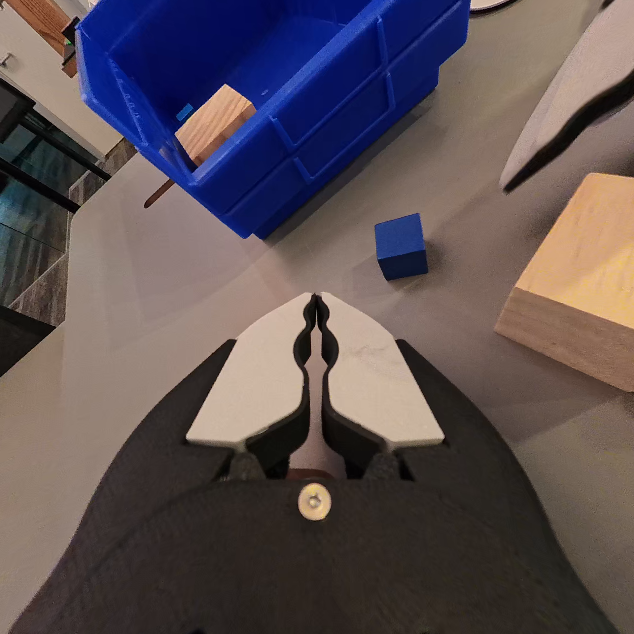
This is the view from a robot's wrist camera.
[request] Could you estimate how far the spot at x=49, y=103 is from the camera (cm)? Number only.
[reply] 265.2
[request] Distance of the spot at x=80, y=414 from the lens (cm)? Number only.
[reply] 25.0
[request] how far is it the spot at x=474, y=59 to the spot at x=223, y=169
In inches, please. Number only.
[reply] 8.5
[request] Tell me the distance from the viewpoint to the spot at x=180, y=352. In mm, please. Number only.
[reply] 223
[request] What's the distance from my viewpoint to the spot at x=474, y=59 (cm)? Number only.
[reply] 20.6
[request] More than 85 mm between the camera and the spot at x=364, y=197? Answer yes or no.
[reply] Yes.
